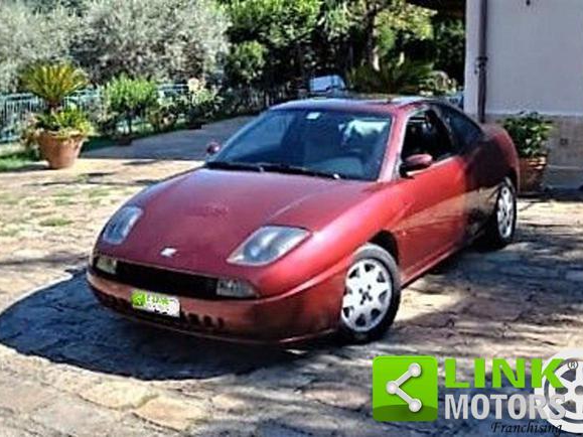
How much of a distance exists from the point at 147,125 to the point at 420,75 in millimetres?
8590

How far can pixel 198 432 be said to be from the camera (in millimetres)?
3652

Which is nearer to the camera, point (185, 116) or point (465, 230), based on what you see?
point (465, 230)

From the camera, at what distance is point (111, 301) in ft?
15.2

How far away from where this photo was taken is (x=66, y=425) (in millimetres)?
3752

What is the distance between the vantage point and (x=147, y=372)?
14.3ft

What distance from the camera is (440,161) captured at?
18.7 feet

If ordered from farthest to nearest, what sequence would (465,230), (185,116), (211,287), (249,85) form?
(249,85)
(185,116)
(465,230)
(211,287)

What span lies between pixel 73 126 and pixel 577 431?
10143 mm

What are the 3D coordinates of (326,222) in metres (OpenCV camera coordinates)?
(0.19, 0.02, 4.41)

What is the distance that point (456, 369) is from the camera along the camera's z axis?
4.30m

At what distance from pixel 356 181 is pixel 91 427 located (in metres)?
2.13

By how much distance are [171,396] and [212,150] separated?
2.25 meters

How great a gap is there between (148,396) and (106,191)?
6.29 meters

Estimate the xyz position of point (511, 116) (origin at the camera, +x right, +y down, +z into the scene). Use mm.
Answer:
(2745, -1278, 10255)

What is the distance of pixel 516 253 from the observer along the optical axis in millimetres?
6661

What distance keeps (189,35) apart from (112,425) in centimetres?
1853

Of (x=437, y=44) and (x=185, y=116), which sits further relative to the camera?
(x=437, y=44)

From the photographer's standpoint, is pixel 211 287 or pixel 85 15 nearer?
pixel 211 287

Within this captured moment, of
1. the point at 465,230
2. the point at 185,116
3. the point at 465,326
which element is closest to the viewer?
the point at 465,326

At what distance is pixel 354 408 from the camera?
3.86 m

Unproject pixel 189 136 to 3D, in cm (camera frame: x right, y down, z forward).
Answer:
(-209, -169, 1693)

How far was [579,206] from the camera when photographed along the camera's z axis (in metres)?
8.54
